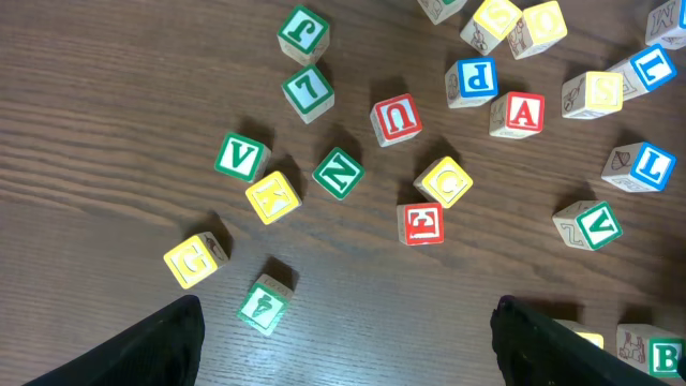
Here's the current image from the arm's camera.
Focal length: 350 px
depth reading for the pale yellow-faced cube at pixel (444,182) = 26.4 centimeters
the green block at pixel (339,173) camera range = 26.1 centimeters
